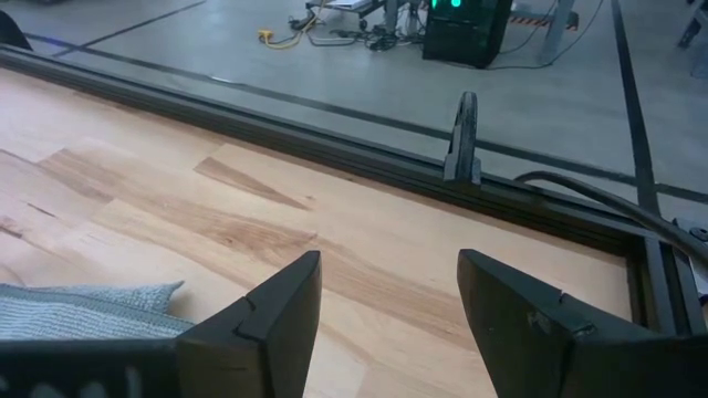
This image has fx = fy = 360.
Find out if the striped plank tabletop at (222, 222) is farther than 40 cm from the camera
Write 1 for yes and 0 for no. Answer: 0
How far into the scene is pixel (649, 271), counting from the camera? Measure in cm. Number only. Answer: 18.6
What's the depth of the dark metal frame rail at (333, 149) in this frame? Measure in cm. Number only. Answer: 27.6
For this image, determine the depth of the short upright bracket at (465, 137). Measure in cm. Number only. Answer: 23.8
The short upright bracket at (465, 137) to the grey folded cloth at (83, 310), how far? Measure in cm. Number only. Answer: 23.3
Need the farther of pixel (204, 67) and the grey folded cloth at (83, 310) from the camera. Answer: pixel (204, 67)
